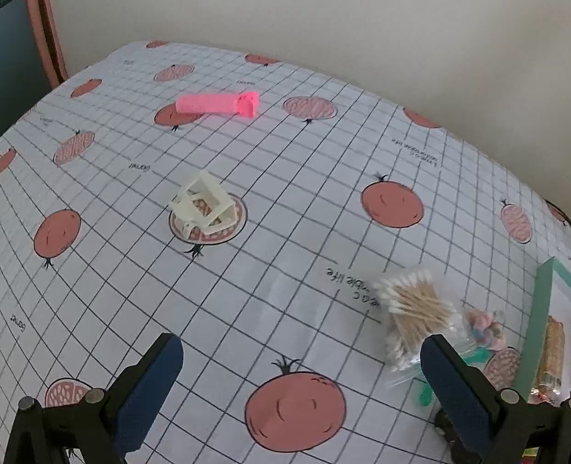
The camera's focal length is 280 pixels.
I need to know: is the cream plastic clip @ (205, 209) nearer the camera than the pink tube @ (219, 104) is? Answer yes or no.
Yes
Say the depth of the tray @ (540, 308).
Somewhere near 20.8 centimeters.
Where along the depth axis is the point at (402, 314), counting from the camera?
19.0 centimeters, roughly.
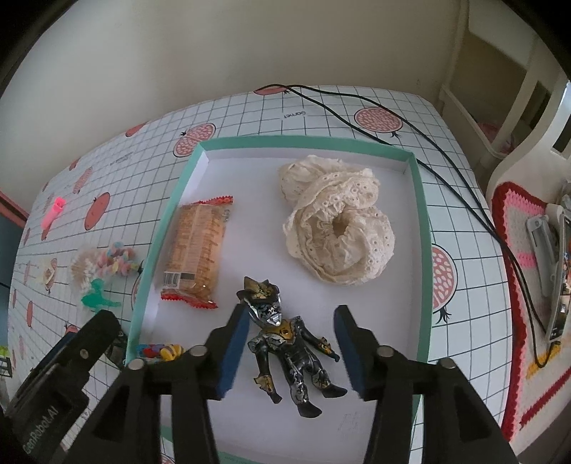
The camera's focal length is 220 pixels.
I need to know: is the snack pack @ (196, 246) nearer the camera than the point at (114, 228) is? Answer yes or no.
Yes
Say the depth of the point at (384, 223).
Somewhere near 15.9 centimeters.
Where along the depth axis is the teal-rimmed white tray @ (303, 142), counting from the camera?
21.5 centimeters, roughly.
